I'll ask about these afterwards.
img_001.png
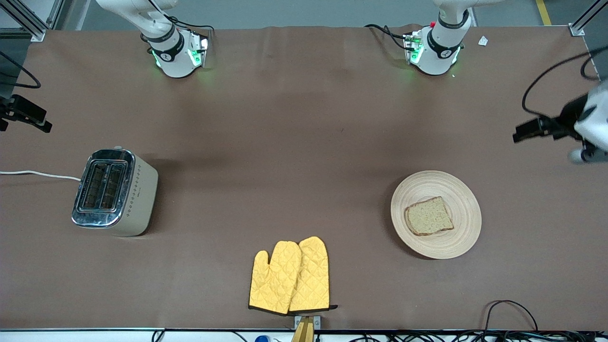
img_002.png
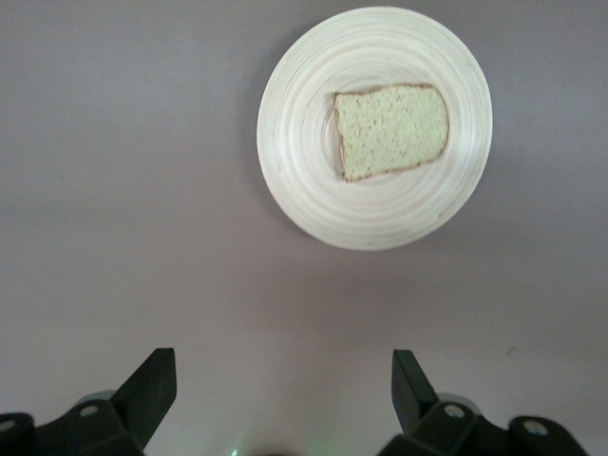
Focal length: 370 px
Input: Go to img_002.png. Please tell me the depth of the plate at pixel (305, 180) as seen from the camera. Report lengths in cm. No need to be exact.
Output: 51
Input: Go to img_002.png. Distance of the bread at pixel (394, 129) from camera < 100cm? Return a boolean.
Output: True
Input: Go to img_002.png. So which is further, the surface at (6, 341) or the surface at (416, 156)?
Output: surface at (6, 341)
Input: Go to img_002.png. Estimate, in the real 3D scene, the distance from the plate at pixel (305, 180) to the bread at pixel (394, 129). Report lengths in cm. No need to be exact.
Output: 13
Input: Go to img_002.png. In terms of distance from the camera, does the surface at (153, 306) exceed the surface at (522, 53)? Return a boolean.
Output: True
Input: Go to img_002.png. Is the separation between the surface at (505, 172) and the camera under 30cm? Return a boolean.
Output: False
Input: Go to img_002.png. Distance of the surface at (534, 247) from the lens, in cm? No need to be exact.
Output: 57
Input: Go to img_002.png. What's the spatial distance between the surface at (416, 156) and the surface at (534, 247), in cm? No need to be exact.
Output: 26
